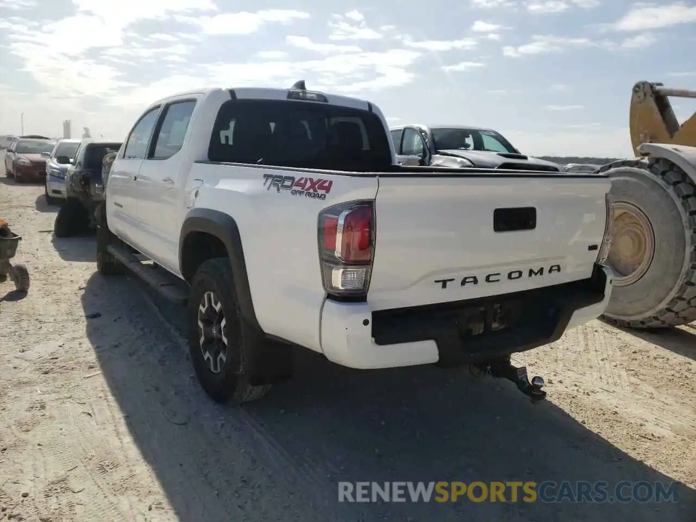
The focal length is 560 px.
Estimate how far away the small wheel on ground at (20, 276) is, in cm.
624.6
